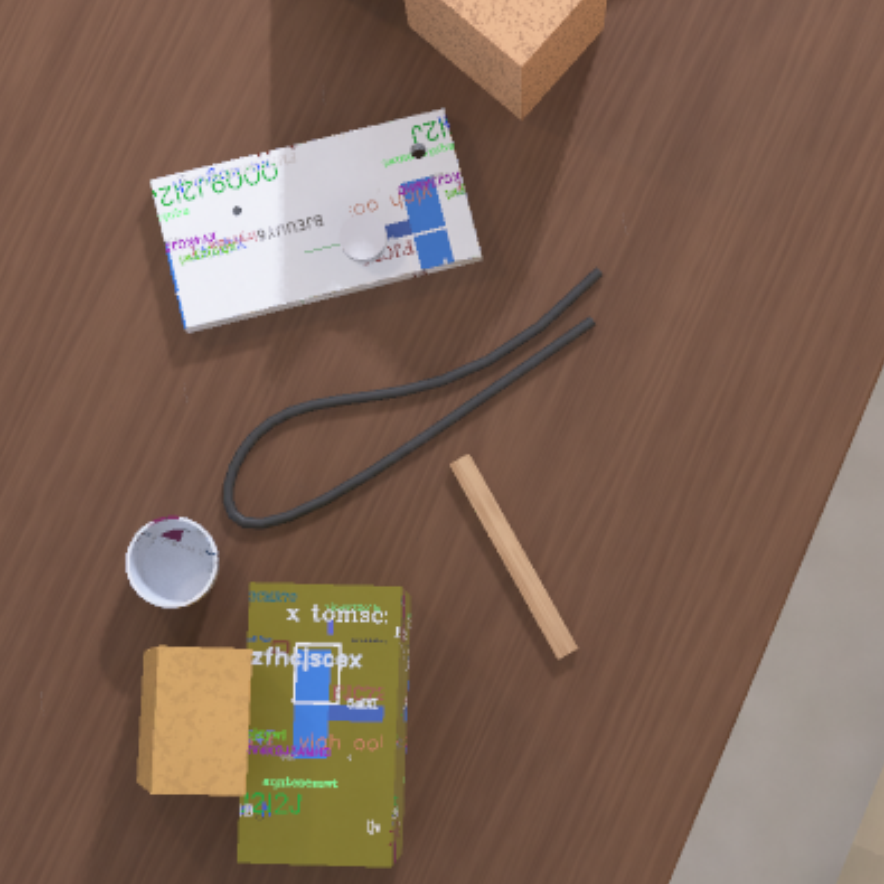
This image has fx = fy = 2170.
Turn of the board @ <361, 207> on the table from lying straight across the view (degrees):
14
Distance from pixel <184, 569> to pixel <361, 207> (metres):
0.21
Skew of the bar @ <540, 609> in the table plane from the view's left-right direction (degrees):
61
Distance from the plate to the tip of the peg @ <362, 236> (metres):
0.01
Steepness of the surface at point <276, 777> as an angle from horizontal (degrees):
0
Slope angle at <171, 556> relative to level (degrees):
0
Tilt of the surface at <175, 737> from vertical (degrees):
77
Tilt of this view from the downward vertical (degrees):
7
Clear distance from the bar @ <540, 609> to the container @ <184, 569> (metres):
0.12
